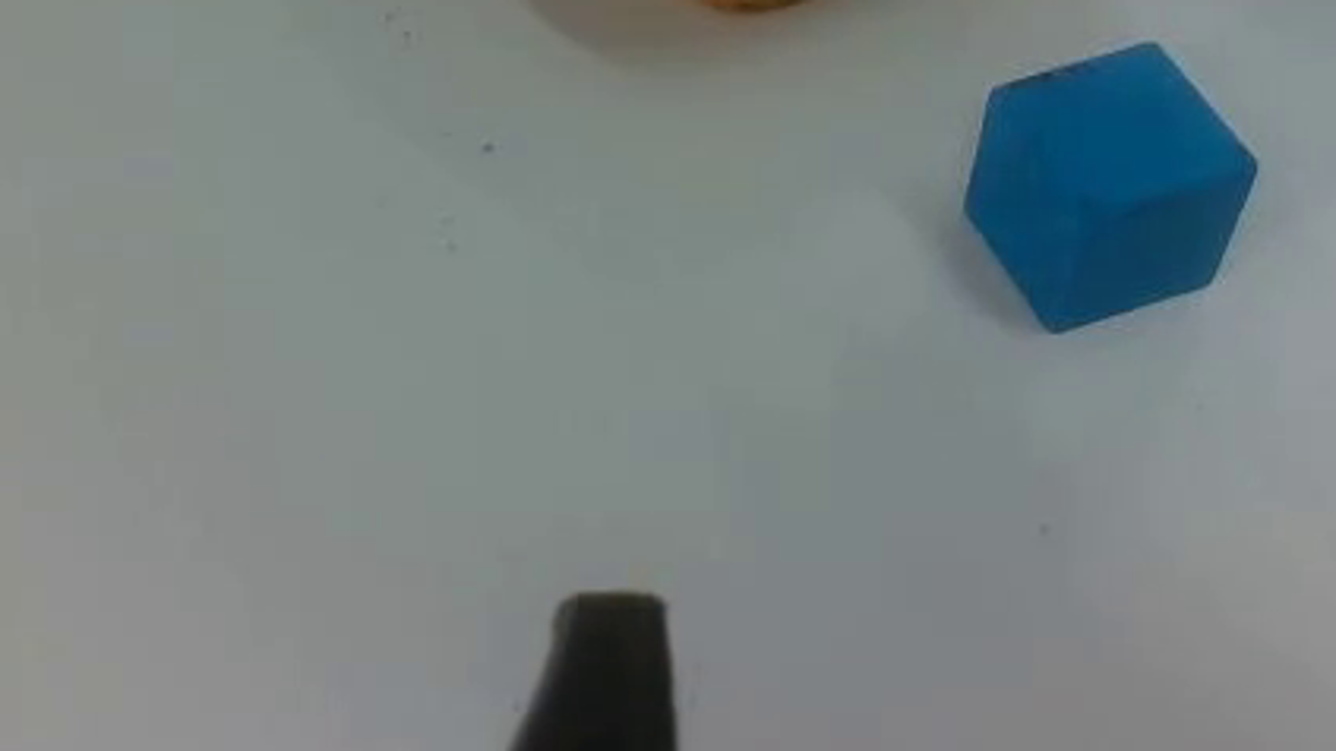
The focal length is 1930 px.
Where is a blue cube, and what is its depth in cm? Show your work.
Pixel: (1113, 181)
Opposite edges: (977, 226), (1242, 142)
Apparent span = sqrt((1242 - 977)^2 + (226 - 142)^2) = 278 px
True span: about 7.3 cm
Distance = focal length * true span / apparent span = 1930 * 7.3 / 278 = 50.7 cm
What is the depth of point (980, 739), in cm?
44.4
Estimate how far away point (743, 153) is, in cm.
56.5
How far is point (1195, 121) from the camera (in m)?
0.504
